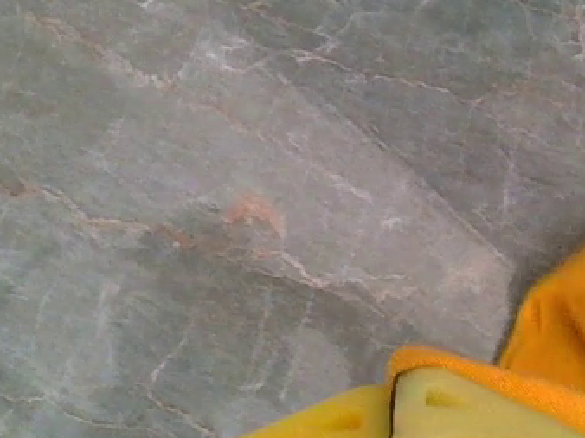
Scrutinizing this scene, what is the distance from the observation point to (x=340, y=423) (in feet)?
0.25

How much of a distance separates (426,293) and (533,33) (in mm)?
103

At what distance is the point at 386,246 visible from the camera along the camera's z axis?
0.23 m

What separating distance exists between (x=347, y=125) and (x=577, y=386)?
119 millimetres

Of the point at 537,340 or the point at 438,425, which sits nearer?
the point at 438,425

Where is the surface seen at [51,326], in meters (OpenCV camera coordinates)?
(-0.070, 0.031, 0.215)

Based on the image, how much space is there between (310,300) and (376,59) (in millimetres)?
84

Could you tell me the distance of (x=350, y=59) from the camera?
229mm

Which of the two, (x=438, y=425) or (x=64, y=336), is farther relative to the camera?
(x=64, y=336)

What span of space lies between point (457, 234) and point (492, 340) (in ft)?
0.12

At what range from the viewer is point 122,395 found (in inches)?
8.55

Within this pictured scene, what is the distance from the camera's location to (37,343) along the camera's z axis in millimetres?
215

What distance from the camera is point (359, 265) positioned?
8.95 inches

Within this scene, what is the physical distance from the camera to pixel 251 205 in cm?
22.4

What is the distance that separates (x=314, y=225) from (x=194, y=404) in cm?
6.5

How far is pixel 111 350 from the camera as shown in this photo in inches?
8.54

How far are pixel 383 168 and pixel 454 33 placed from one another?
0.06 metres

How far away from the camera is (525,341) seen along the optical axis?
23.0 cm

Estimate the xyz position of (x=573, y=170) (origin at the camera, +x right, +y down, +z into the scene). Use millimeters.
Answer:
(103, -17, 238)

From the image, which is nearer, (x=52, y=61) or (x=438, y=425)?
(x=438, y=425)

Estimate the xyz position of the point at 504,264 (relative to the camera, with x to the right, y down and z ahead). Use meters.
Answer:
(0.074, 0.016, 0.234)
